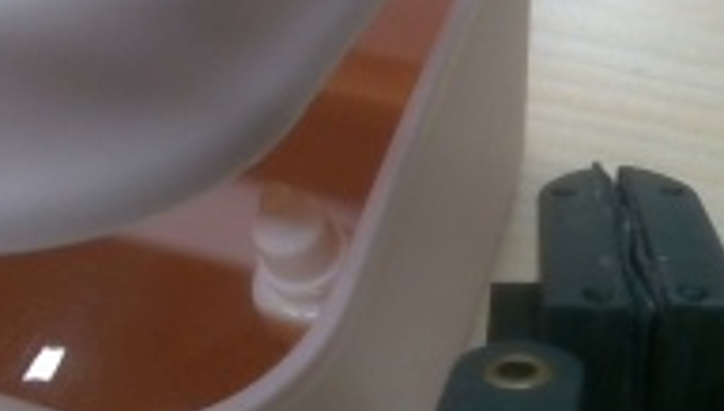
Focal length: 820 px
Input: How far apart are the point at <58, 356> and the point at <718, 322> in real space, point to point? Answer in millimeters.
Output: 221
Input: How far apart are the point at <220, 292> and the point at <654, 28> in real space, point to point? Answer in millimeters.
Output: 178
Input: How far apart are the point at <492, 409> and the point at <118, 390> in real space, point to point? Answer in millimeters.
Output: 200
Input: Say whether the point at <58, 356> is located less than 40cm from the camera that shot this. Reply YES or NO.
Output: YES.
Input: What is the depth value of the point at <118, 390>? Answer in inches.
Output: 9.8
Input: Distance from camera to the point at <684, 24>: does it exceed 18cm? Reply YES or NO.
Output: YES.
